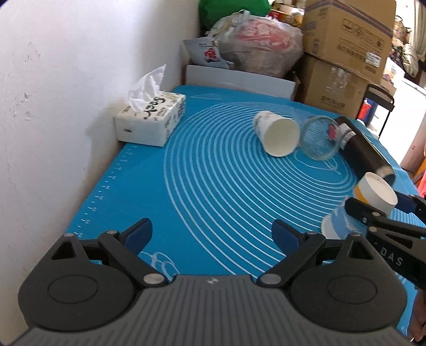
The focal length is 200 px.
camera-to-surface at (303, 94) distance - 657 millimetres.
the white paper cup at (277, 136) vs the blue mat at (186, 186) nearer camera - The blue mat.
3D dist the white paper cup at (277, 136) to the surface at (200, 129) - 146 millimetres.
